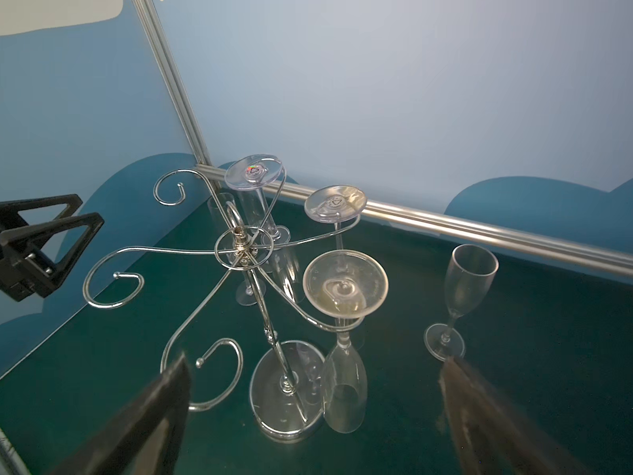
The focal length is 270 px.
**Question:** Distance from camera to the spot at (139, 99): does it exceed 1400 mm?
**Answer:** No.

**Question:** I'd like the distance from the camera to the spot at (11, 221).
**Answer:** About 288 mm.

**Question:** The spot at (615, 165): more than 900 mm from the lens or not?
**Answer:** No.

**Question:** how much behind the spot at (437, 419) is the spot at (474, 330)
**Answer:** About 86 mm.

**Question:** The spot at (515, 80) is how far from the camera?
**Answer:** About 428 mm.

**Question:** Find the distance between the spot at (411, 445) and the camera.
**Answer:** About 412 mm.

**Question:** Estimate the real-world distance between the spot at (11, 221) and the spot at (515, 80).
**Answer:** About 719 mm.

